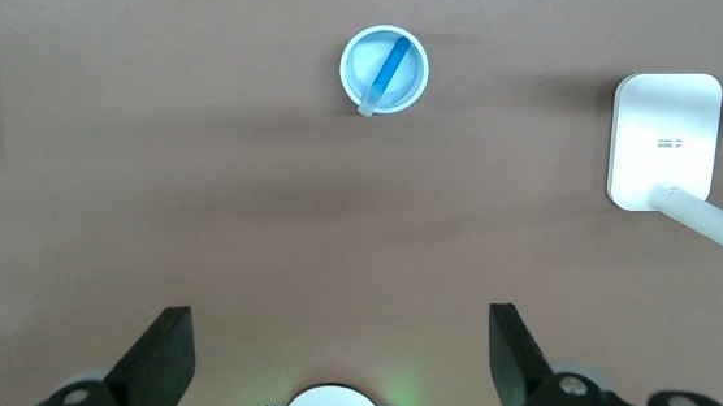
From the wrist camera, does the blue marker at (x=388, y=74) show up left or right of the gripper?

right

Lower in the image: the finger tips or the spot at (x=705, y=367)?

the spot at (x=705, y=367)

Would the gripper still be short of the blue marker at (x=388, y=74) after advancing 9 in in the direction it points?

yes

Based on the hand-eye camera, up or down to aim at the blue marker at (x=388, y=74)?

up

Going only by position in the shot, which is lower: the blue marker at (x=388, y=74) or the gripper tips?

the gripper tips

